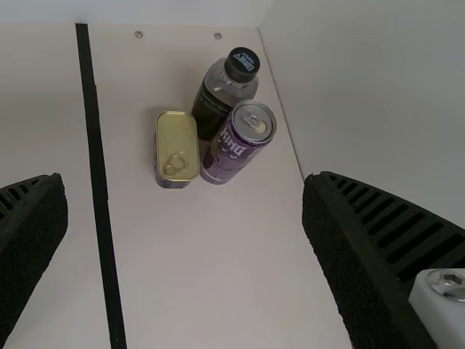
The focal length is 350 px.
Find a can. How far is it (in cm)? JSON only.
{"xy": [248, 130], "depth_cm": 38.8}
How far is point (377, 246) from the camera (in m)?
0.078
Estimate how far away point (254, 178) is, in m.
0.537
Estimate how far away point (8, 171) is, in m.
0.444
